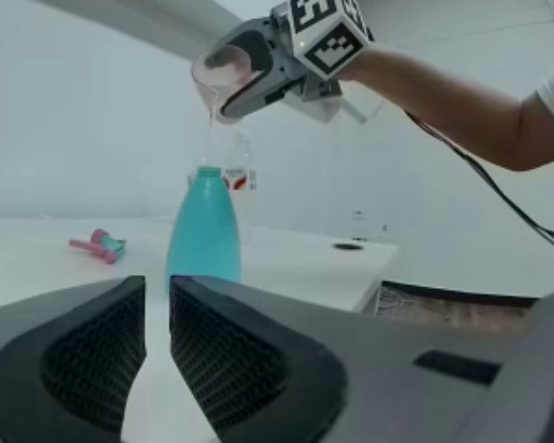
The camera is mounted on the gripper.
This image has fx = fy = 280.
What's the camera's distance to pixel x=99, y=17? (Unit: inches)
20.5 inches
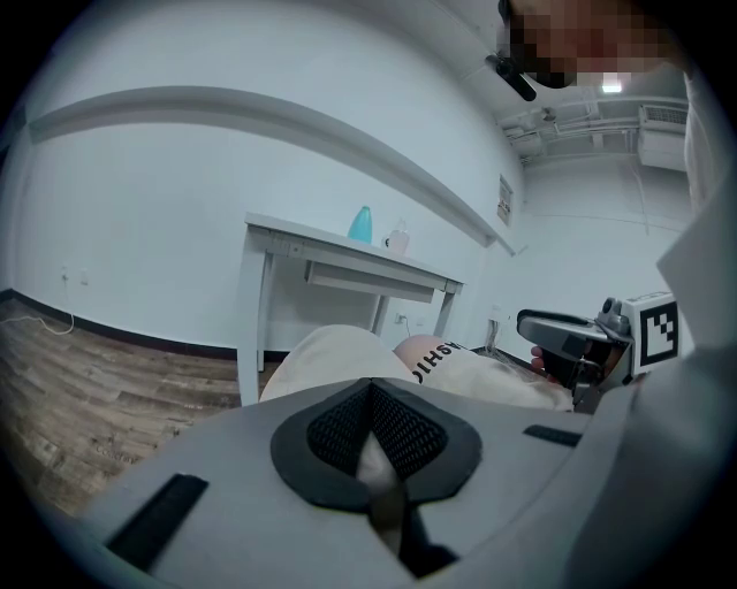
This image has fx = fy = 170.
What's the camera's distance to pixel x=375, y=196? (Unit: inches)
41.8 inches
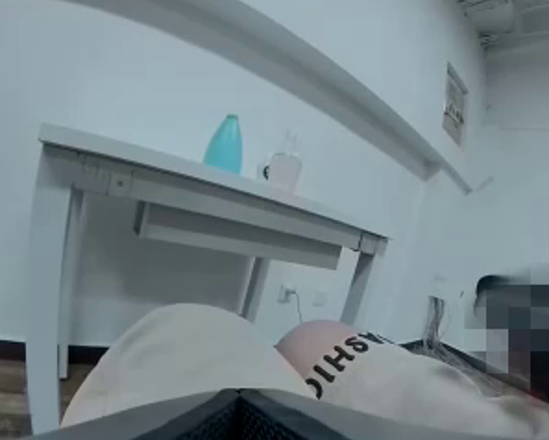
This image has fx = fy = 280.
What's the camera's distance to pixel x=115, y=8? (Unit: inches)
31.2 inches
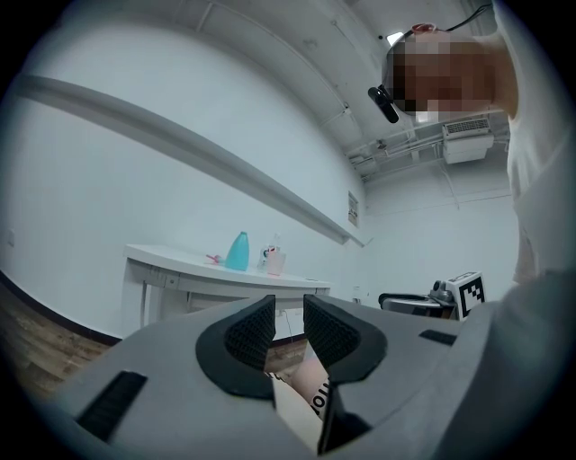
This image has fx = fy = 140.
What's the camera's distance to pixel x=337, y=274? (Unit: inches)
72.9 inches
